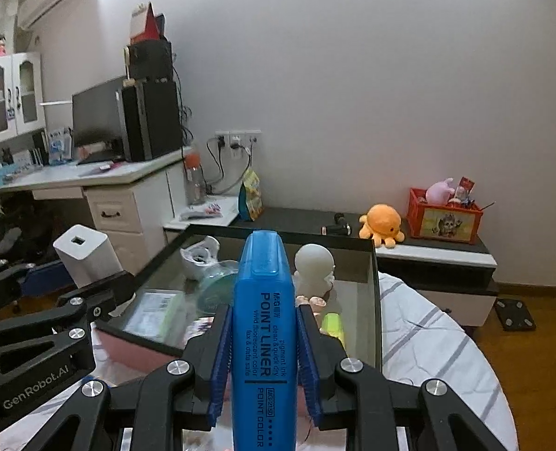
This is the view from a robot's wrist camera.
**Question:** Is distance camera to the point at 439,98 smaller than 2400 mm? True or false?
**Answer:** True

**Question:** Find the real distance, not the image one, between the point at 160,352 and the point at 123,97. Measure in millimetres. Roughly is fine.
**Answer:** 1198 mm

**Question:** The point at 54,194 farther than the point at 160,352 by? Measure in millimetres. Roughly is fine.
**Answer:** 895 mm

**Question:** How big is the depth gap between the point at 123,97 and the point at 49,352? Measure in millimetres. Roughly is fine.
**Answer:** 961 mm

